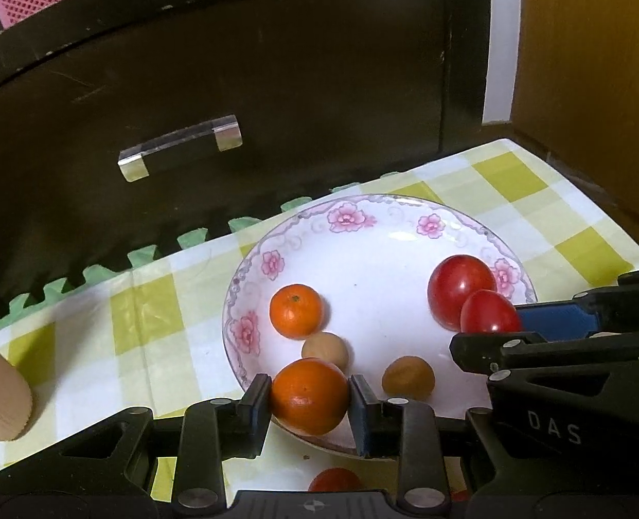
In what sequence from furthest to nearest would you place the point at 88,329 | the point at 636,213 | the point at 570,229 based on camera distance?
the point at 636,213 → the point at 570,229 → the point at 88,329

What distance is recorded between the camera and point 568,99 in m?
0.644

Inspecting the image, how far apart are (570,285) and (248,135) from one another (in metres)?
0.271

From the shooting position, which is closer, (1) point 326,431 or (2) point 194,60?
(1) point 326,431

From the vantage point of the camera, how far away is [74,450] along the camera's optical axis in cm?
6.8

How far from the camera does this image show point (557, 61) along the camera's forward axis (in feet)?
2.066

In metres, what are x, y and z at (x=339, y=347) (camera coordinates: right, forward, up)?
(0.011, 0.205, -0.048)

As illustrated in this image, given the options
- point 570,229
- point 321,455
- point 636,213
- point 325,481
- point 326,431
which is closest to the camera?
point 326,431

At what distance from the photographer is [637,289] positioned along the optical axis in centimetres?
11.3

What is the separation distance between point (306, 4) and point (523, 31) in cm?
74.7

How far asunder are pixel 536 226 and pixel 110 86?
346mm

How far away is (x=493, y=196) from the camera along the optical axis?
0.314 meters

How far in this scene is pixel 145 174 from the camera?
0.257m

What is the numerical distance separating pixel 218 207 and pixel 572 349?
11.09 inches

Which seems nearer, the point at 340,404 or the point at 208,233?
the point at 340,404

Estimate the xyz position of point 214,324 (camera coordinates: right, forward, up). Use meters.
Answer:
(-0.072, 0.252, -0.044)

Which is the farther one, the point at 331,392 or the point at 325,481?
the point at 325,481

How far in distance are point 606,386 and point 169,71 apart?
11.23 inches

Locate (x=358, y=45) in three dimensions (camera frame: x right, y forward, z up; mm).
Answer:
(30, 263, 166)

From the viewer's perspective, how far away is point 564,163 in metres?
0.723

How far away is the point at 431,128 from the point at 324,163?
0.109 metres

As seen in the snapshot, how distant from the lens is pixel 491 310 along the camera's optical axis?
165mm

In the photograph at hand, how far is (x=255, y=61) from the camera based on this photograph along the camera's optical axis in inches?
9.78
